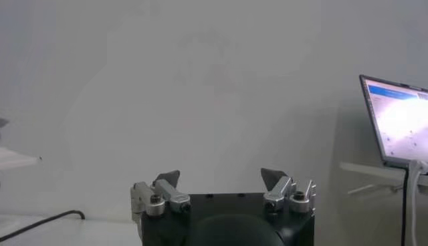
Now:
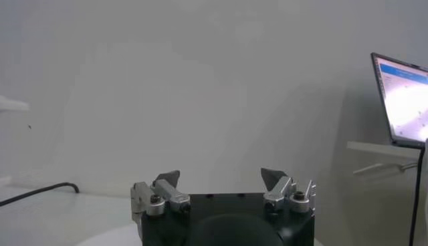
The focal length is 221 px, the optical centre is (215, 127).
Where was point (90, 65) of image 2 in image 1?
[95, 100]
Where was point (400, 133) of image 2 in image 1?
[391, 153]
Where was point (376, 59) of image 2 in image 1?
[365, 81]
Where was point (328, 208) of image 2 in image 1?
[328, 228]
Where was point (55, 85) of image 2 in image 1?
[63, 120]
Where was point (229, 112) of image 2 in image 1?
[225, 138]
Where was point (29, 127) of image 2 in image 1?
[40, 159]
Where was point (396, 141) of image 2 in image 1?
[387, 162]
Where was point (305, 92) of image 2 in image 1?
[298, 115]
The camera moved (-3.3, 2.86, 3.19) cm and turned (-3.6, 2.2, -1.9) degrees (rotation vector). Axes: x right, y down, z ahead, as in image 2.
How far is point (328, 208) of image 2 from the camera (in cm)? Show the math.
Same point in image 1: (328, 228)
Lens distortion: small
Corrected for the turn = (328, 228) rotated by (3.6, -2.2, 1.9) degrees = (312, 213)
Parallax in x = 312 - 328 = -16 px
Pixels from centre = 312 - 215 = 97 px
Depth = (focal length * move right - pixels from centre * move ahead) / parallax = (221 * (-3.3) - 97 * 3.19) / (-16) = (-729.3 - 309.43) / (-16) = -1038.73 / (-16) = 64.9 cm
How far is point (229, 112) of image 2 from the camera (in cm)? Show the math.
Same point in image 1: (225, 138)
Lens distortion: small
Corrected for the turn = (225, 138) rotated by (3.6, -2.2, 1.9) degrees = (216, 124)
Parallax in x = 216 - 229 = -13 px
Pixels from centre = 216 - 215 = 1 px
Depth = (focal length * move right - pixels from centre * move ahead) / parallax = (221 * (-3.3) - 1 * 3.19) / (-13) = (-729.3 - 3.19) / (-13) = -732.49 / (-13) = 56.3 cm
